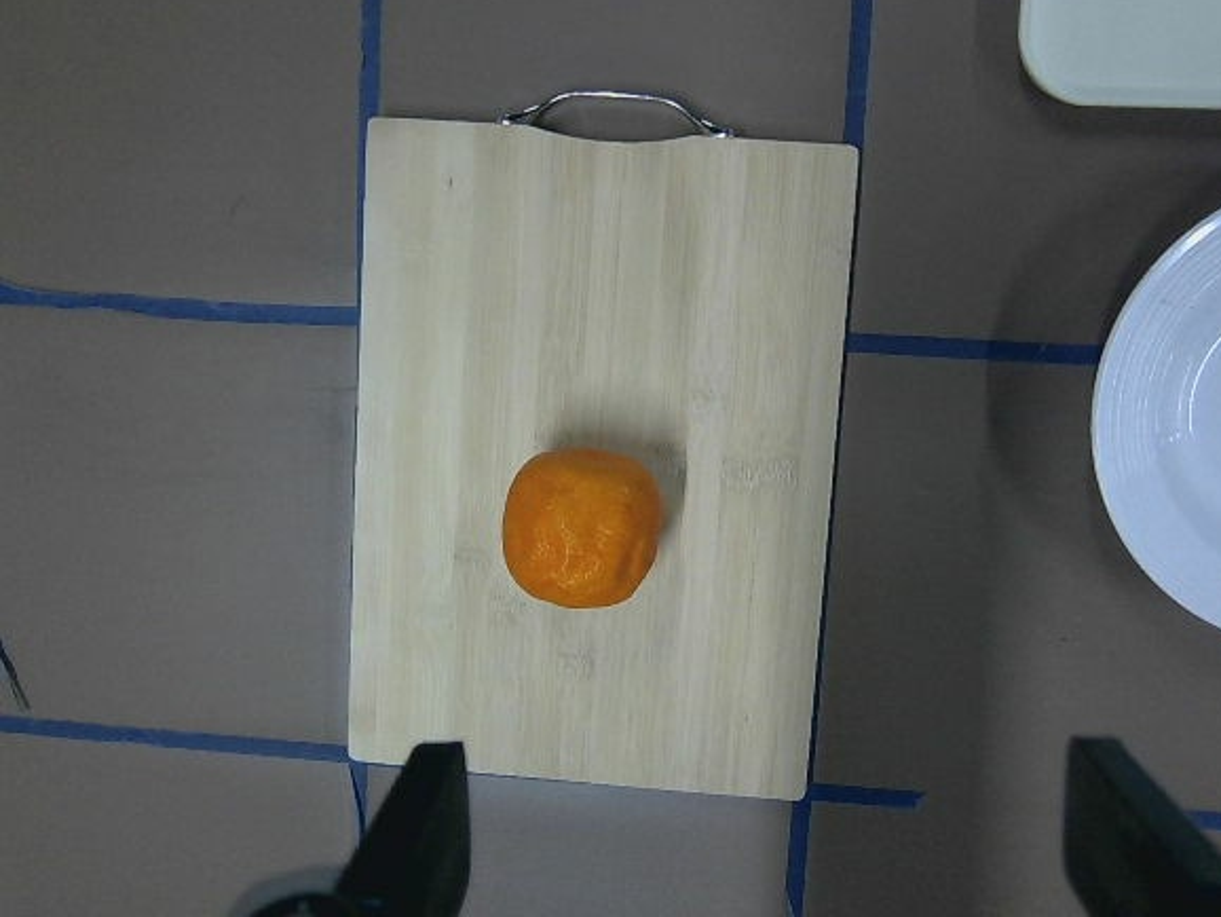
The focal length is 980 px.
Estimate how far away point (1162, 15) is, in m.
0.458
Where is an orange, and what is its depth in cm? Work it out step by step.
Pixel: (581, 529)
Opposite edges: (505, 502), (662, 542)
Apparent size = sqrt((662 - 505)**2 + (542 - 502)**2) = 162 px
Actual size ~ 7.5 cm
Distance = focal length * actual size / apparent size = 980 * 7.5 / 162 = 45.4 cm
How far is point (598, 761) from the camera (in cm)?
51.3
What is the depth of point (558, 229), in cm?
48.1
